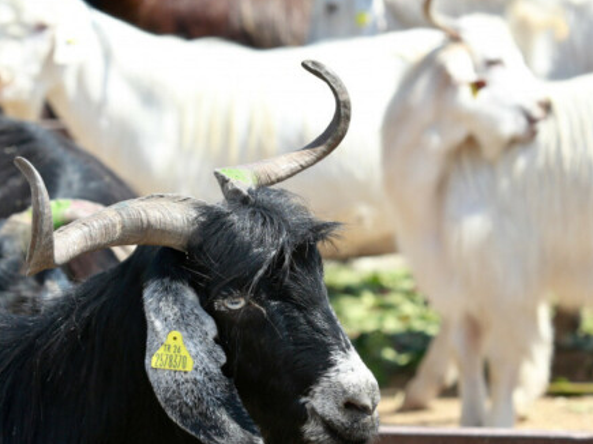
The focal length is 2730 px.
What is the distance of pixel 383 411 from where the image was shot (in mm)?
14373

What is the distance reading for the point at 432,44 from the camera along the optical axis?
45.2 ft

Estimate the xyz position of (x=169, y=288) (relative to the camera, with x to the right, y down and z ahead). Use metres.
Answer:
(-0.25, 0.13, 5.42)

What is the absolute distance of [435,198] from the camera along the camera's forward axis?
12237 millimetres

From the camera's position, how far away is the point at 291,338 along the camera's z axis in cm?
542

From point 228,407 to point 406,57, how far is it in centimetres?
789

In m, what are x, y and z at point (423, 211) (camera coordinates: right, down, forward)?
(0.57, -0.05, 12.23)

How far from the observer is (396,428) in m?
8.56

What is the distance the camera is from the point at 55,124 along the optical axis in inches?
667

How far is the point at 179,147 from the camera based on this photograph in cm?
1349

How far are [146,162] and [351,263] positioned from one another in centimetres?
826

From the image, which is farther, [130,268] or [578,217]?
[578,217]

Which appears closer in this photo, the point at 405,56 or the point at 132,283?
the point at 132,283

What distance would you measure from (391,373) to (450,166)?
407 centimetres

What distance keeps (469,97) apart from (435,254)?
0.84 meters

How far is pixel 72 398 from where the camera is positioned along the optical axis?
224 inches

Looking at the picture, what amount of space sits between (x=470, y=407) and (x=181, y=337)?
757cm

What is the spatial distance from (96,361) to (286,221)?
49 centimetres

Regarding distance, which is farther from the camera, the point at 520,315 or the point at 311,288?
the point at 520,315

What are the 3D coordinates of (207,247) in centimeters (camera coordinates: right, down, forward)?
(-18, 5, 553)

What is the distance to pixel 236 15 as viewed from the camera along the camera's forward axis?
18.6m
